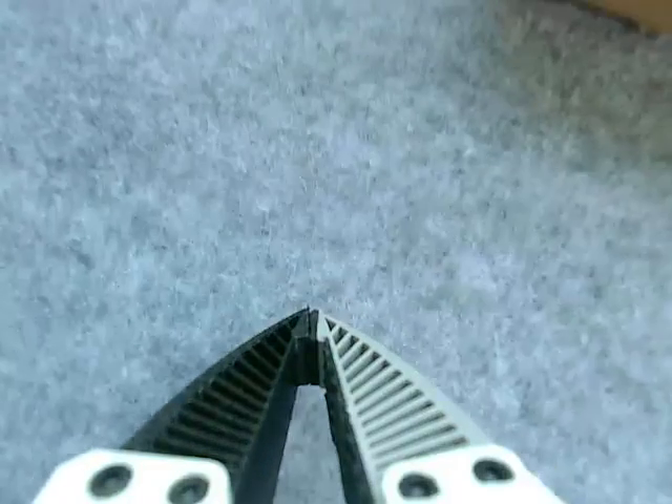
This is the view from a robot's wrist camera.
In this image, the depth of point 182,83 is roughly 13.1 cm.
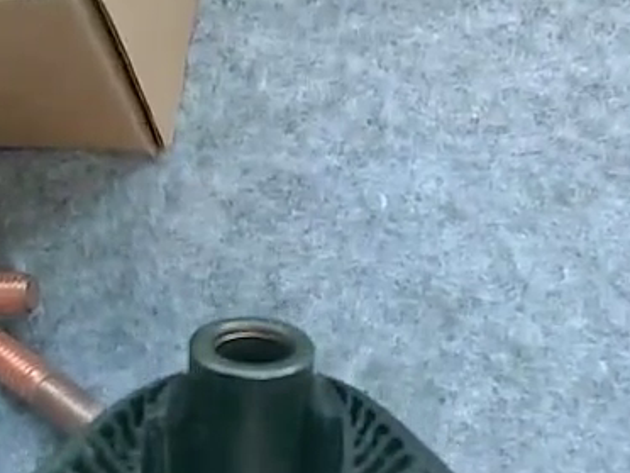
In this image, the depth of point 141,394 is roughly 11.7 cm.
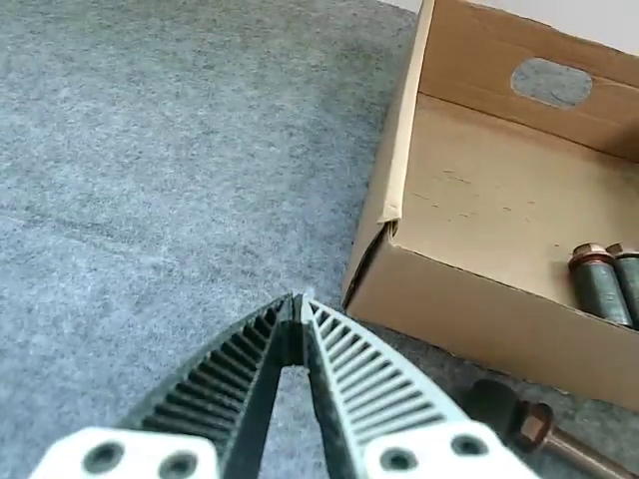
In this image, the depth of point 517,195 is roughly 25.0 cm.
